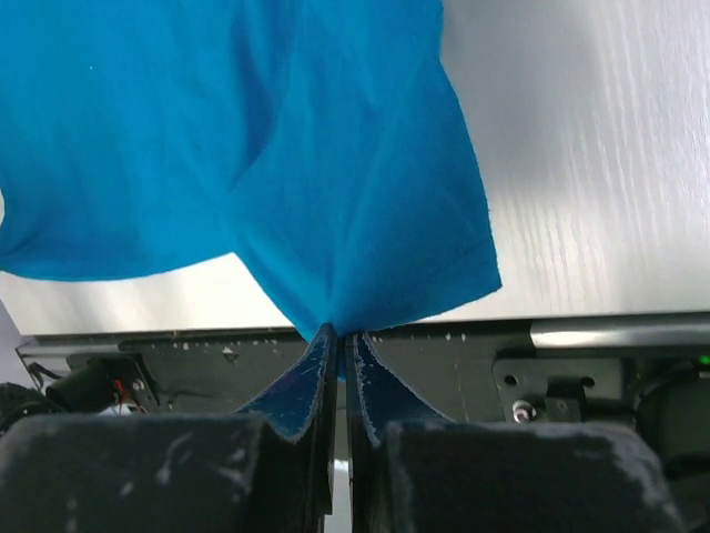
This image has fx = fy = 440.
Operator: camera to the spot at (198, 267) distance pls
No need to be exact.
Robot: 37 cm from the camera.
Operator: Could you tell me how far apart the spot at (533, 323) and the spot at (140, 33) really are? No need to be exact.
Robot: Close to 31 cm.
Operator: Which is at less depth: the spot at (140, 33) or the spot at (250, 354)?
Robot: the spot at (140, 33)
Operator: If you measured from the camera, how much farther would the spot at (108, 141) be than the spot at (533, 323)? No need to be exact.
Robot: Roughly 12 cm.
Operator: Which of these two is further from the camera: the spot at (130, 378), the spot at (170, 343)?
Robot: Farther: the spot at (130, 378)
